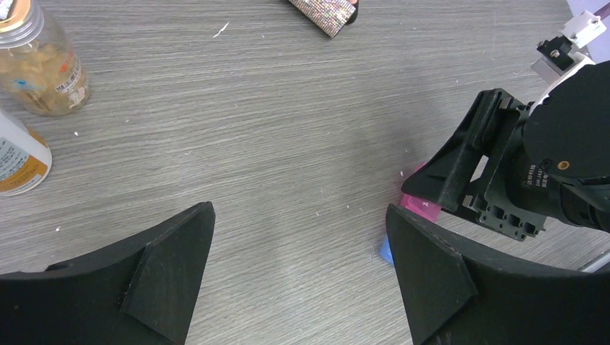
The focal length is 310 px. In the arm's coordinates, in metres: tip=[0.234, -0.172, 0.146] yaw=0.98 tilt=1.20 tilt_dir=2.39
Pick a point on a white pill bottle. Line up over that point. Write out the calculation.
White pill bottle: at (26, 158)
Going straight down, the gripper lands at: (243, 236)
Error right in the image: about -0.145 m
Error up in the image: about 0.039 m
Image right, in the arm's axes = (cos(yaw), sin(yaw)) = (cos(0.98), sin(0.98)) = (0.557, 0.830)
Image up, in the arm's axes = (-sin(yaw), cos(yaw)) = (-0.830, 0.557)
Move = error right * image right + error up * image up = -0.145 * (0.557, 0.830) + 0.039 * (-0.830, 0.557) = (-0.113, -0.099) m
New position = tip + move = (0.234, -0.172) + (-0.113, -0.099) = (0.121, -0.271) m
Distance to move = sqrt((-0.113)^2 + (-0.099)^2) = 0.150 m
Already lined up (within 0.02 m)? 0.150 >= 0.02, so no
